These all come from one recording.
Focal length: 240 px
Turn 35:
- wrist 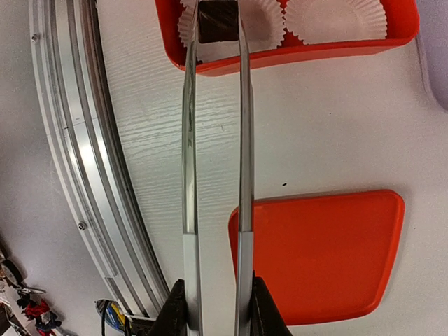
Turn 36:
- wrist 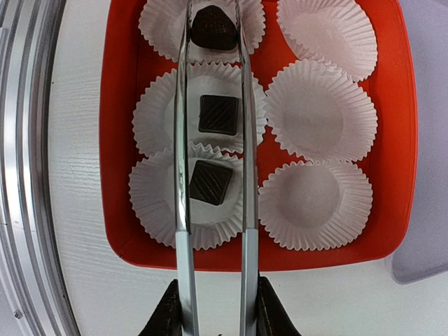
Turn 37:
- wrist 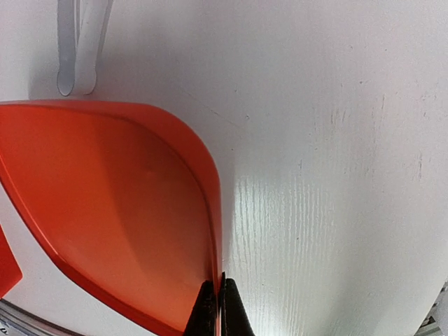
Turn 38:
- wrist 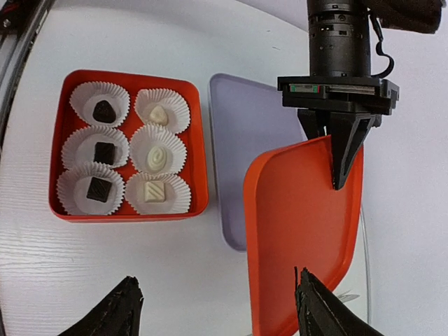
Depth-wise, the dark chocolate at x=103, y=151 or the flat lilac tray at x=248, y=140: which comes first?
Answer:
The dark chocolate.
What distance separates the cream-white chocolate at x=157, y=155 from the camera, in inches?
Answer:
It's roughly 12.4 in from the lens.
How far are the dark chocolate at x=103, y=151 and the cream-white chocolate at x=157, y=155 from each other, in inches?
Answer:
I'd say 2.8 in.
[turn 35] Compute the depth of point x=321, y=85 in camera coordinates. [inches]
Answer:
I'd estimate 7.3 in.
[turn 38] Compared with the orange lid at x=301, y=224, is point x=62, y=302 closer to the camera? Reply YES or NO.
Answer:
NO.
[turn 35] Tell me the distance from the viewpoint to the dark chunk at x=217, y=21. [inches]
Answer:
That's 4.8 in.
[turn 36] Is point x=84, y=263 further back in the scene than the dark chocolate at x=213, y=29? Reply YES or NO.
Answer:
YES.
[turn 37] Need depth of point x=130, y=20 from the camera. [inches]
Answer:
The camera is 5.5 in from point x=130, y=20.
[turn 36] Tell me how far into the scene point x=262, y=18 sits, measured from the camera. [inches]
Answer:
Estimated at 5.5 in.
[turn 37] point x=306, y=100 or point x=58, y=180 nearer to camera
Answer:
point x=58, y=180
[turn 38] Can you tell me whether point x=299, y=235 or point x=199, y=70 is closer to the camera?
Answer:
Point x=299, y=235 is nearer the lens.
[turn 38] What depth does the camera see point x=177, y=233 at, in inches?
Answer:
12.3 in.
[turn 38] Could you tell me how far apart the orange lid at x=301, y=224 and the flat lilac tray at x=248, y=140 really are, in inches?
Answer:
My estimate is 10.0 in.
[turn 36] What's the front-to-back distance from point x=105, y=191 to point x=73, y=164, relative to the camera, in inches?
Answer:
2.2 in, approximately.
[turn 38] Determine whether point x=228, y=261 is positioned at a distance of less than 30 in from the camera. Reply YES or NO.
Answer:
YES.
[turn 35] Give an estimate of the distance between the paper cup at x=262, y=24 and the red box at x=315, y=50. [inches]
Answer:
Roughly 2.4 in in a straight line.
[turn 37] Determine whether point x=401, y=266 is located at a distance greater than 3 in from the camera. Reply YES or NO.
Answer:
YES.
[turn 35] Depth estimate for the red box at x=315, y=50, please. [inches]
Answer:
5.2 in.
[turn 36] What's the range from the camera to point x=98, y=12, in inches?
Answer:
I'd estimate 6.4 in.
